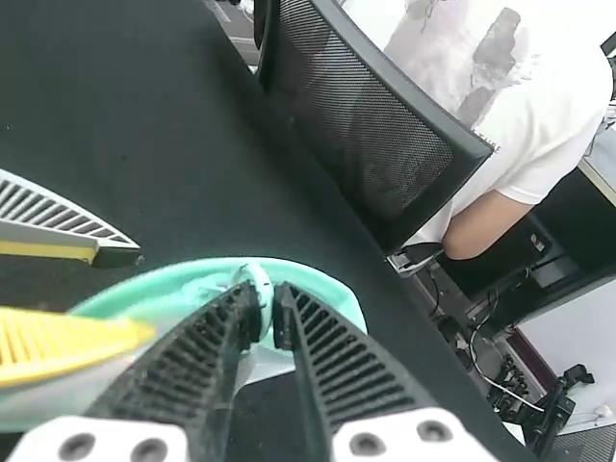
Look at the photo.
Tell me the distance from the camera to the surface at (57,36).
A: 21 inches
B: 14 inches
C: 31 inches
A: 21 inches
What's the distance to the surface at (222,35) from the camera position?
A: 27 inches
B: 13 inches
A: 27 inches
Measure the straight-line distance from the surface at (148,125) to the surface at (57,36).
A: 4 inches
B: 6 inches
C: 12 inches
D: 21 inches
B: 6 inches
